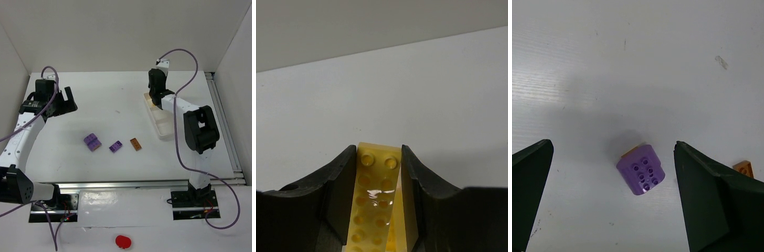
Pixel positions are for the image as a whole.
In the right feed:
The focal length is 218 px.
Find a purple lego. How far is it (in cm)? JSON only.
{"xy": [642, 171], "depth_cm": 31.5}
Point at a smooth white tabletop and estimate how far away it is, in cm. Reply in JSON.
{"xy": [607, 53], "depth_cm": 32.8}
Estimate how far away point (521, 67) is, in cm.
30.4
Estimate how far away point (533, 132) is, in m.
0.319
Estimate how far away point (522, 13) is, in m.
0.296
